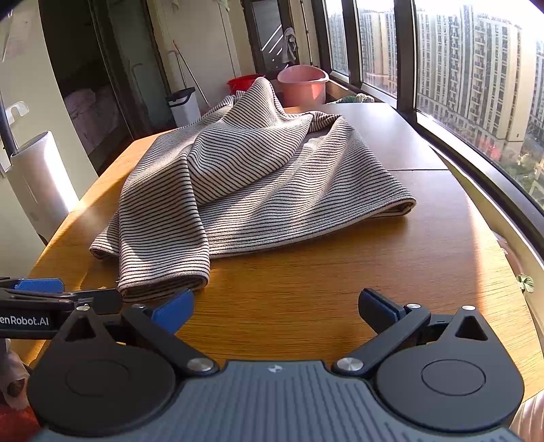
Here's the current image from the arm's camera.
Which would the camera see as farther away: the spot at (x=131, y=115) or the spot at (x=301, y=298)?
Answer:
The spot at (x=131, y=115).
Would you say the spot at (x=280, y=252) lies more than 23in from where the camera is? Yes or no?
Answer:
No.
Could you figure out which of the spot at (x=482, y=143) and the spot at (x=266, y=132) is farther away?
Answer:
The spot at (x=482, y=143).
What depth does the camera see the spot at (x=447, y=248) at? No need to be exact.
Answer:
Approximately 8in.
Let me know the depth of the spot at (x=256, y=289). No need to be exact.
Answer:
Approximately 8in.
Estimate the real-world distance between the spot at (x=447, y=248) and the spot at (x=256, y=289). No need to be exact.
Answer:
Approximately 7in.
